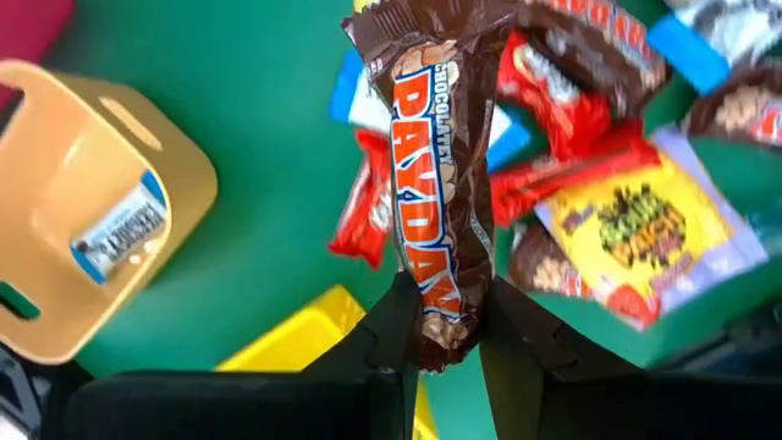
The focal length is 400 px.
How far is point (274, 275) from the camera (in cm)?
26.1
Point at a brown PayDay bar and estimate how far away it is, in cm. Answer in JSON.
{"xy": [430, 42], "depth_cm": 8.6}
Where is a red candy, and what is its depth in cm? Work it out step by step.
Pixel: (364, 221)
Edges: (355, 255), (383, 135)
Apparent size = √((383 − 355)² + (255 − 135)²) = 123 px
Physical size ≈ 7.0 cm
Distance from the camera = focal length × physical size / apparent size = 400 × 7.0 / 123 = 22.8 cm
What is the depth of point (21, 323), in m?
0.235
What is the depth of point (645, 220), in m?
0.192
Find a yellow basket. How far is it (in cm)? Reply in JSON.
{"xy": [295, 340], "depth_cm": 21.6}
